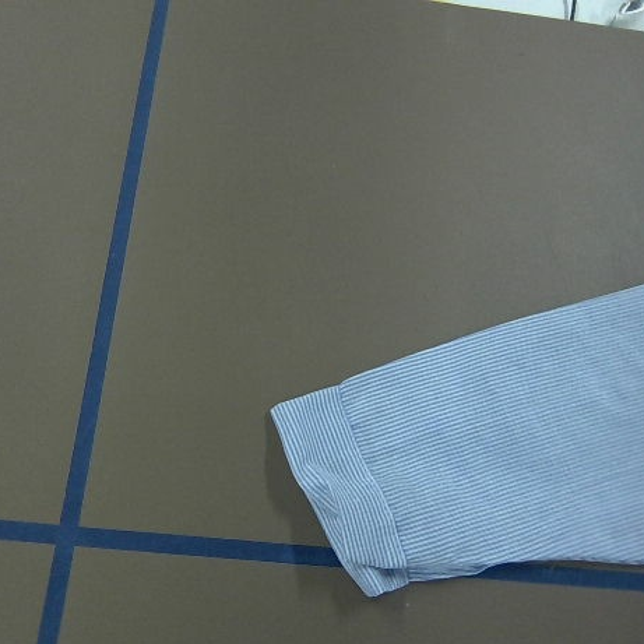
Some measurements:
How long is the cuff please?
[a] 18.4 centimetres [b] 11.3 centimetres

[b] 11.3 centimetres

is the cuff over 9 centimetres wide
[a] Yes [b] No

[b] No

How far away from the viewer does the cuff sit?
[a] 16.4 centimetres [b] 35.2 centimetres

[b] 35.2 centimetres

